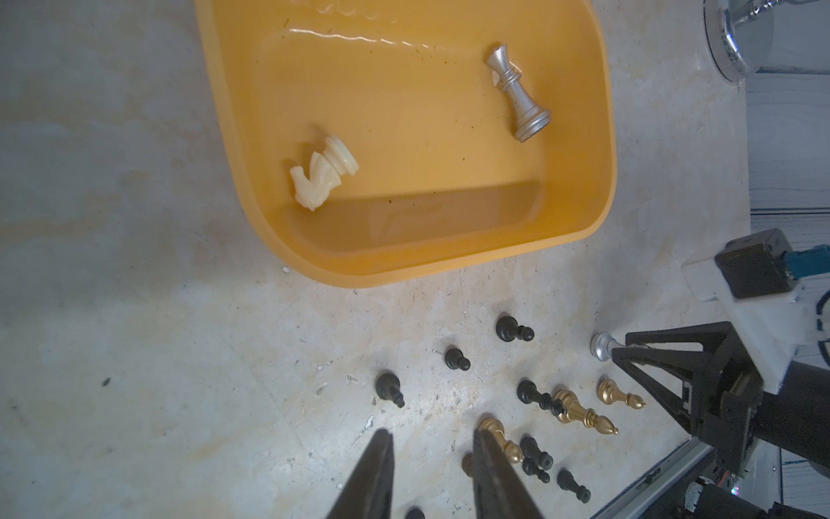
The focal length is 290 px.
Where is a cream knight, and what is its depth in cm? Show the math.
Location: (321, 173)
Edges: (294, 197), (348, 150)
Size in the image = √((348 - 294)² + (197 - 150)²) = 72 px
True size ≈ 4.2 cm
Distance = focal length × true size / size in the image = 290 × 4.2 / 72 = 16.9 cm
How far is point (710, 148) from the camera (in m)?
0.400
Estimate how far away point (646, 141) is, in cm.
33.7
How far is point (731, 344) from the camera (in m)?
0.208
